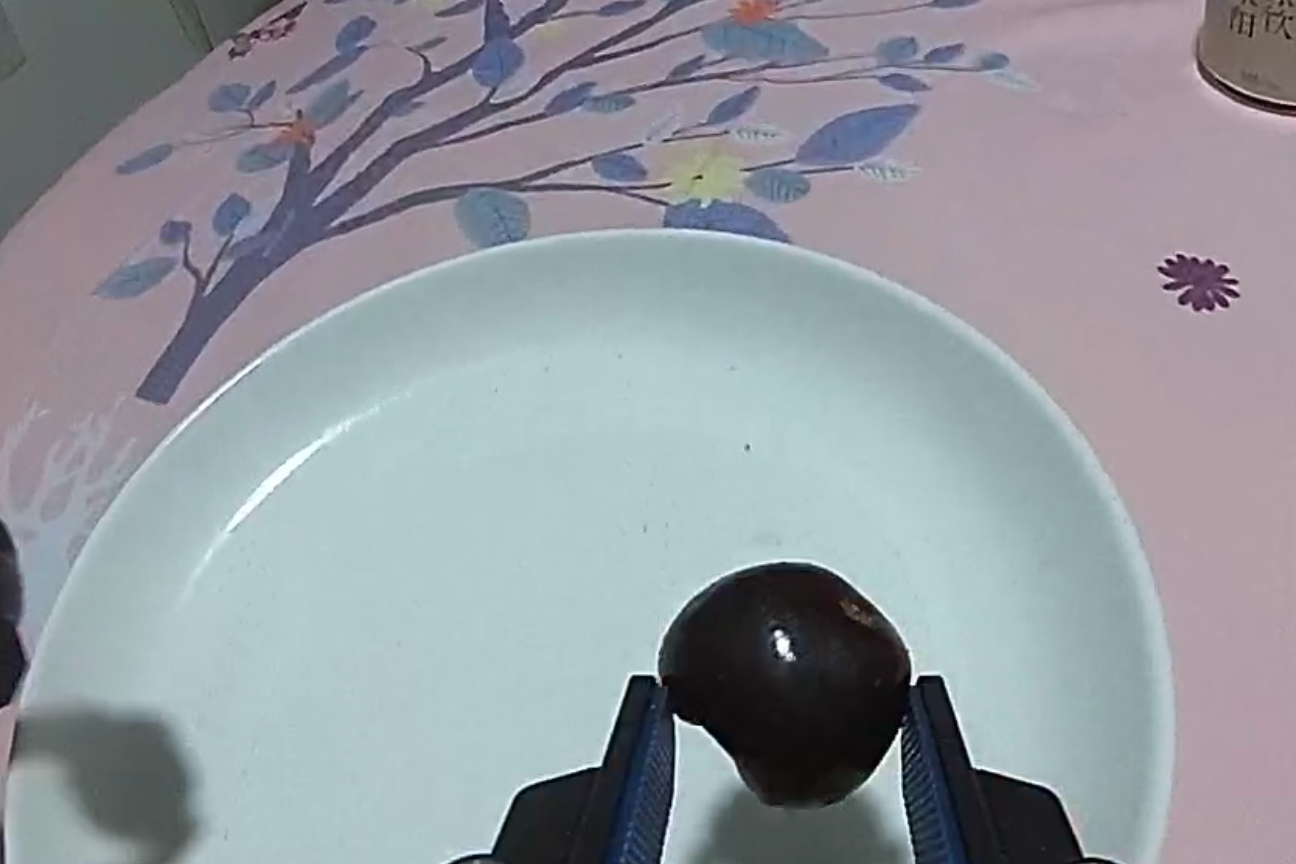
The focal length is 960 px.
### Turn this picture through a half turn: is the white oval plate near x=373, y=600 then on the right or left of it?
right

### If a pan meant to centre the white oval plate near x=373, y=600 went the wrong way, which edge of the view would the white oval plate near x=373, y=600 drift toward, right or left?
left

